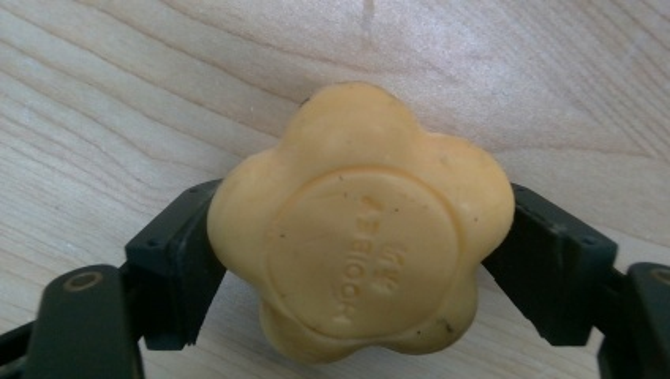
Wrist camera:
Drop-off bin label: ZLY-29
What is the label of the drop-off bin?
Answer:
The drop-off bin is labelled ZLY-29.
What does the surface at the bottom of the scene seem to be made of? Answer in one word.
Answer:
Wood
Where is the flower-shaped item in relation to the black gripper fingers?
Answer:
Between the two fingers
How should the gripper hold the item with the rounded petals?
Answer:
Gently, from opposite sides
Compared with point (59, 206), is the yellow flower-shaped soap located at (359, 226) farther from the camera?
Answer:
No
